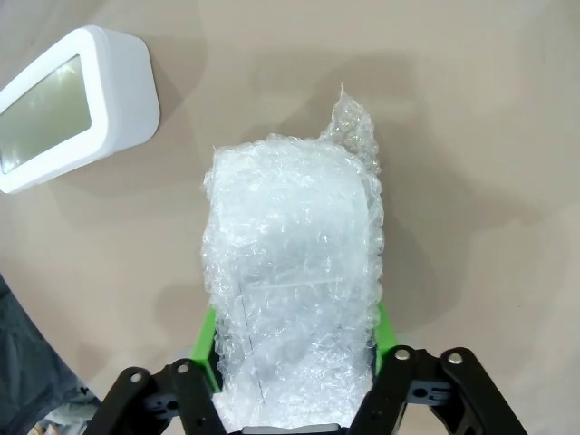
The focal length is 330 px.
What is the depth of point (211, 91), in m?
0.17
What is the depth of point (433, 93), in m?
0.15
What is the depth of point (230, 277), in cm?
10.3
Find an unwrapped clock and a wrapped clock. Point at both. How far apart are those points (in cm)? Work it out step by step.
Unwrapped clock: pixel (68, 105), depth ≈ 13.5 cm
Wrapped clock: pixel (291, 264), depth ≈ 10.2 cm
Gap across the image ≈ 13.7 cm
Depth gap = 13.5 - 10.2 = 3.3 cm
Distance = √(gap across the image² + depth gap²) = √(13.7² + 3.3²) = 14.1 cm
